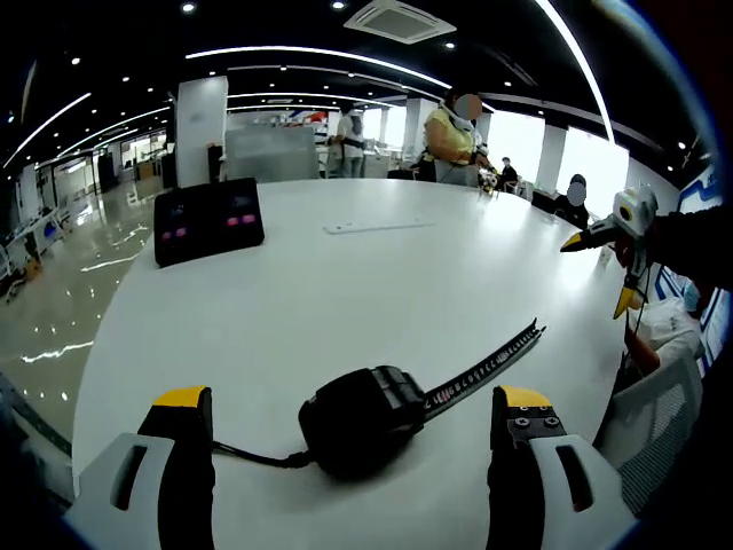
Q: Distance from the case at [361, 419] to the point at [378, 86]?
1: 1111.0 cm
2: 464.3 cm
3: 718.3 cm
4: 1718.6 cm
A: 3
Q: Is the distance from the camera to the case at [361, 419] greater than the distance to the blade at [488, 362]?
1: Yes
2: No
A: 2
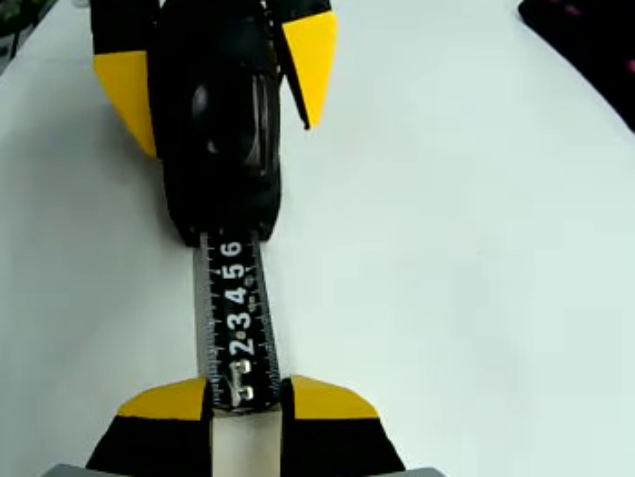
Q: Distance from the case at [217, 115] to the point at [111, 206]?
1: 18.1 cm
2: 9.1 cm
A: 2
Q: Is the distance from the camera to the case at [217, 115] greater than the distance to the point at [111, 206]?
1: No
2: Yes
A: 1
